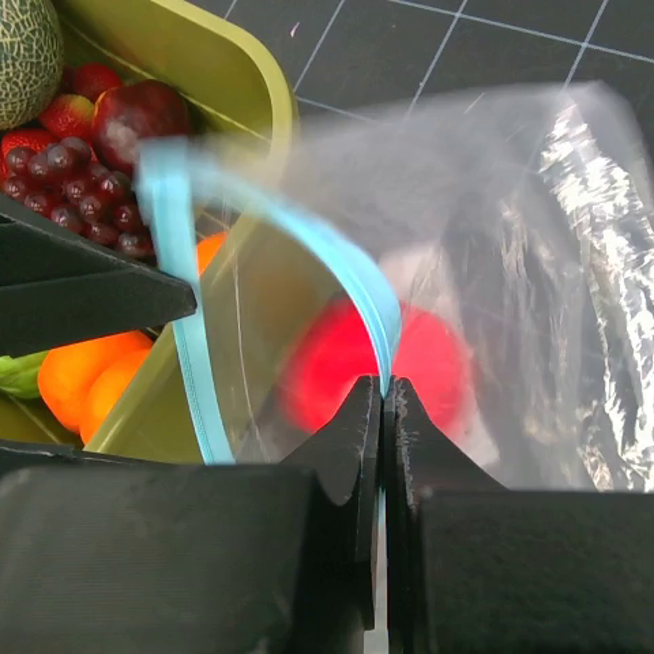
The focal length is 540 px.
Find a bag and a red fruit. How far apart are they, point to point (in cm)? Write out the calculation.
Bag: pixel (483, 259), depth ≈ 35.4 cm
Red fruit: pixel (93, 78), depth ≈ 38.5 cm
Offset across the image ≈ 31.0 cm
Depth offset = 38.5 − 35.4 = 3.1 cm
Straight-line distance = √(offset across the image² + depth offset²) = √(31.0² + 3.1²) = 31.2 cm
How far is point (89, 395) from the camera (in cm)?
31.2
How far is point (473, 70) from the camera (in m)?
0.410
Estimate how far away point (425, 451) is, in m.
0.090
